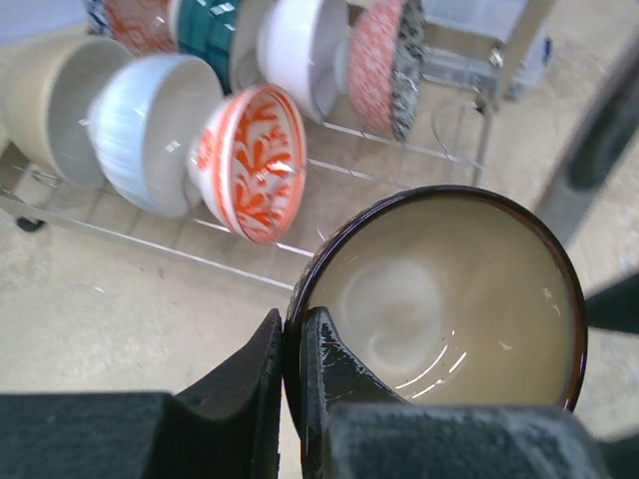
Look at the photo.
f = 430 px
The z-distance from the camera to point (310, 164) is 41.9 cm.
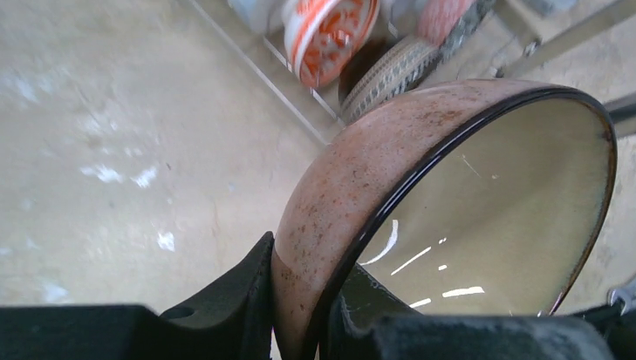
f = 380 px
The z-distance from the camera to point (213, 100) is 41.1 cm.
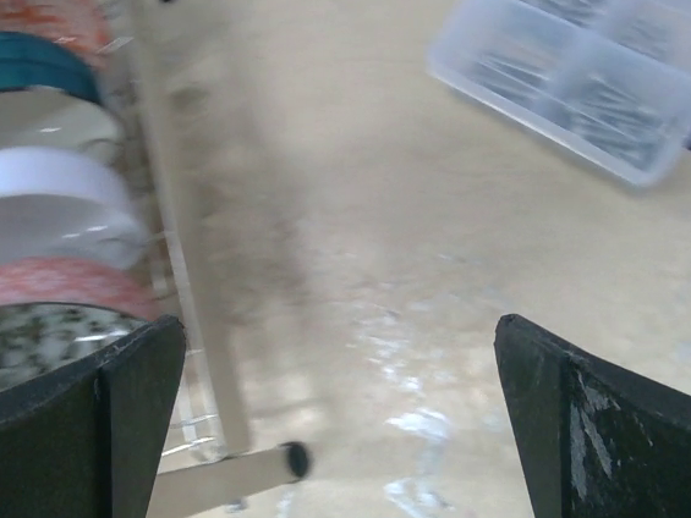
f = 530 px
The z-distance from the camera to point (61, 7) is 33.6 cm.
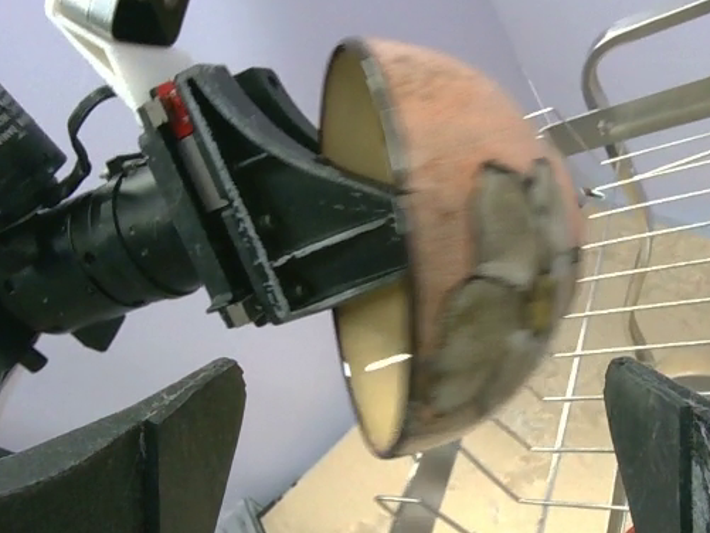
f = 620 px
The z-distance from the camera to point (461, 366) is 14.5 cm.
